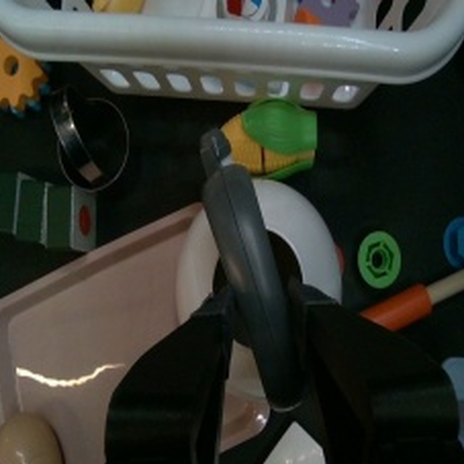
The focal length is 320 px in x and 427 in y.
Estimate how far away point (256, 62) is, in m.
0.16
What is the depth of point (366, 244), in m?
0.25
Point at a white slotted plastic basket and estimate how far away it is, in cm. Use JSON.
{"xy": [156, 52], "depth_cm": 16.3}
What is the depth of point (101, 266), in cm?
25.7
